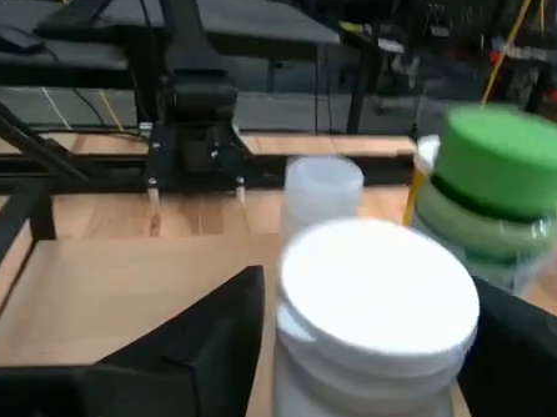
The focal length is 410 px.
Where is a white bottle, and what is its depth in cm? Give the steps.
Position in the image: (379, 309)
Edges: (277, 325), (474, 331)
Size in the image = √((474 − 277)² + (331 − 325)²) = 197 px
True size ≈ 3.4 cm
Depth = focal length × true size / size in the image = 410 × 3.4 / 197 = 7.1 cm
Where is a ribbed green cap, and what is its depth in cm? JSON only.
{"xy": [512, 160], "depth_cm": 11.3}
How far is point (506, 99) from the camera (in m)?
3.943
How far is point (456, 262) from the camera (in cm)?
8.3
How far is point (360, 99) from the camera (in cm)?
261.2
